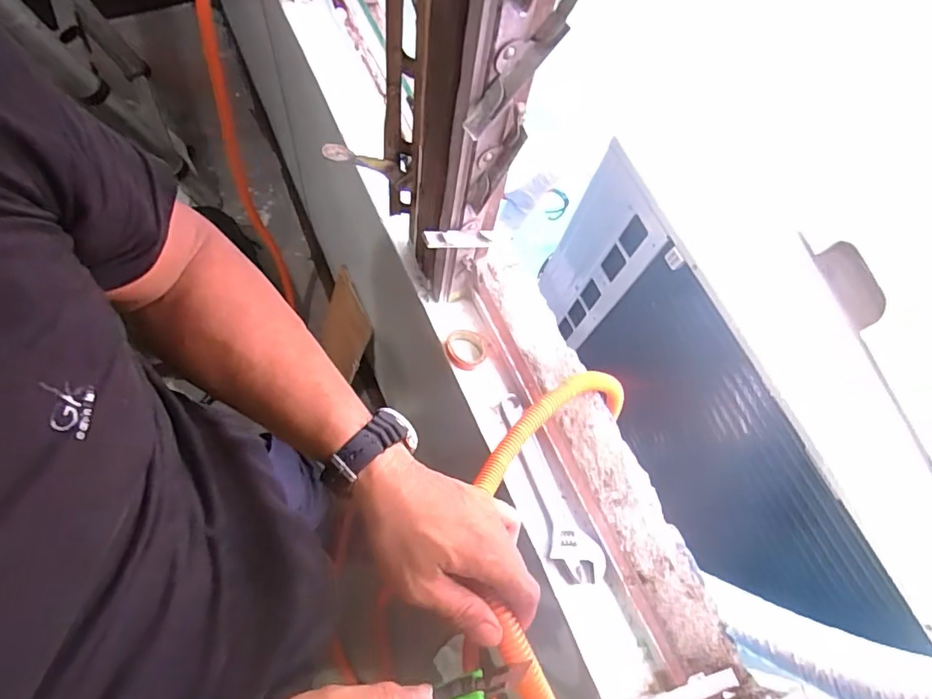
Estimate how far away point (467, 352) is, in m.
0.584
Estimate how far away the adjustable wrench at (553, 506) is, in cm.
54.0
